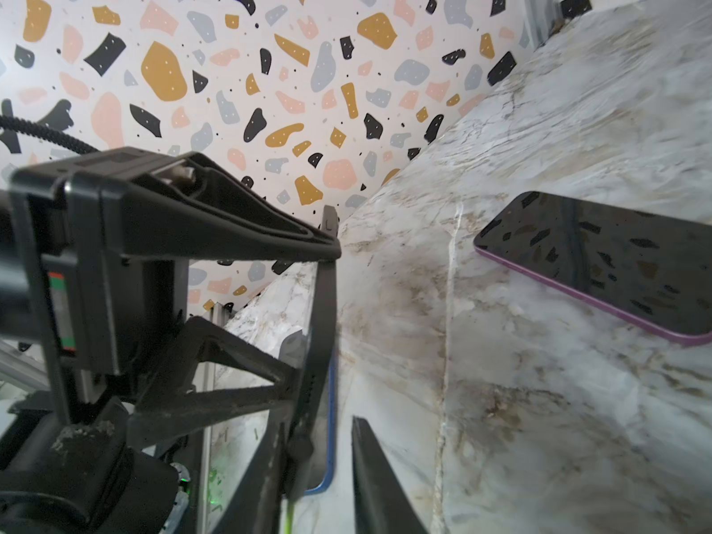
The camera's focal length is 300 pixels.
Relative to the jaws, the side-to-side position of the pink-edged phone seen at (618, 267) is 7.3 in right.
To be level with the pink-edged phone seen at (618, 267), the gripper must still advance 4.1 in.
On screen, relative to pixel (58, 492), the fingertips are higher.
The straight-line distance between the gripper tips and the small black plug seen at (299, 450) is 0.4 in.
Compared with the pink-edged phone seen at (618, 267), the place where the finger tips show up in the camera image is lower.
